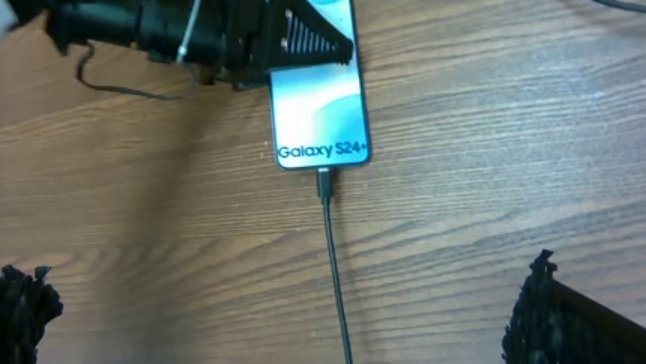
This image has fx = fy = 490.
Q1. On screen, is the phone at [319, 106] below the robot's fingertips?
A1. no

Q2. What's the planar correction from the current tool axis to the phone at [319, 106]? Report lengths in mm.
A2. right 28mm, down 84mm

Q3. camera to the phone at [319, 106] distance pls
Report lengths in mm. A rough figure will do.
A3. 397mm

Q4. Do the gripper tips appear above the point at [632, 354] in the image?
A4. yes

